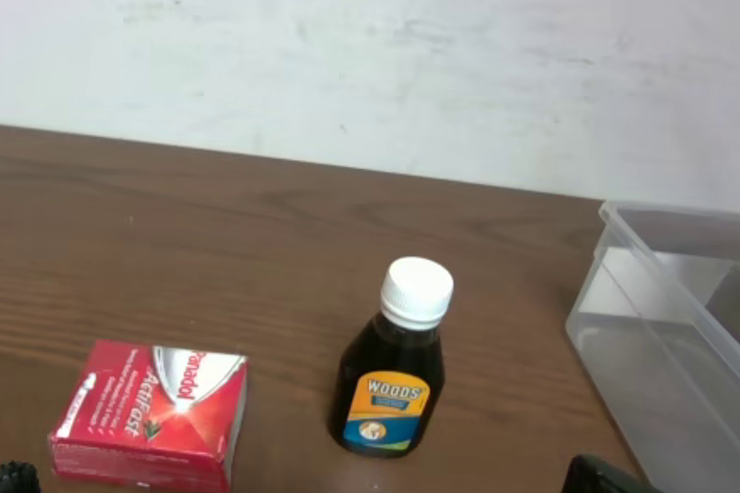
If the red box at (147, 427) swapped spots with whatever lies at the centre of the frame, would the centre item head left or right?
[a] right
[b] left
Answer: [b]
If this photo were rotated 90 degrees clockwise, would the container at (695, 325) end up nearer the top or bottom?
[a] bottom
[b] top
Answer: [a]
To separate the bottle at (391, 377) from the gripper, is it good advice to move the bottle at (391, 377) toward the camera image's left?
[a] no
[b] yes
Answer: [a]
